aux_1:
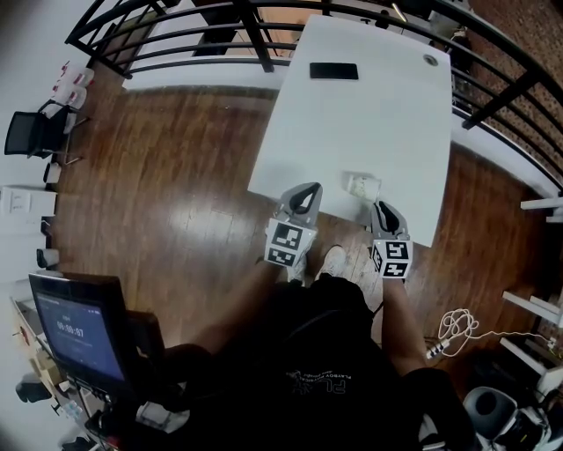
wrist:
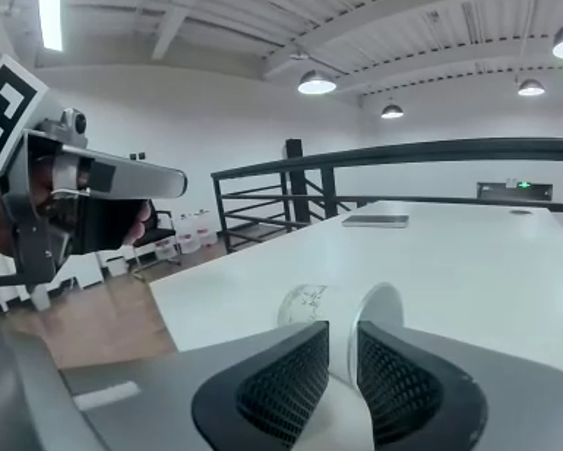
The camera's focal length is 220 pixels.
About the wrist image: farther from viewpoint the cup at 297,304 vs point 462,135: point 462,135
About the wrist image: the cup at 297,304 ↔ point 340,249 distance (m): 0.26
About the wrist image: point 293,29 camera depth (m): 2.70
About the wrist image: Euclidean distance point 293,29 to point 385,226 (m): 3.70
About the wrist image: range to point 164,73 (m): 2.86
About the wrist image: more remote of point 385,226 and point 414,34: point 414,34
